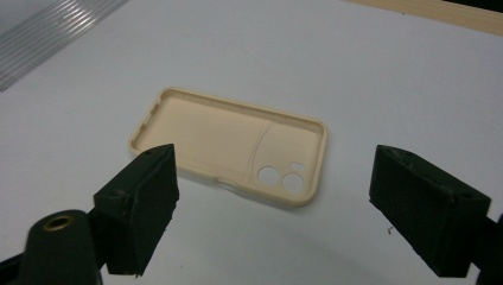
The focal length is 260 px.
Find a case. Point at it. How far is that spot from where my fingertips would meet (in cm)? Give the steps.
Where the fingertips would meet: pixel (271, 157), depth ≈ 11.2 cm
Case: pixel (250, 146), depth ≈ 23.0 cm
Ahead = object depth − fingertip depth = 23.0 − 11.2 = 11.8 cm
Right of the fingertips ≈ -0.9 cm
Down from the fingertips ≈ -0.2 cm
Straight-line distance = √(ahead² + right² + down²) = √(11.8² + (-0.9)² + (-0.2)²) = 11.8 cm
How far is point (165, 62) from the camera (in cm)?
29.5
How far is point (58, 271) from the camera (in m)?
0.048
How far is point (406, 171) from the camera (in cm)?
7.9
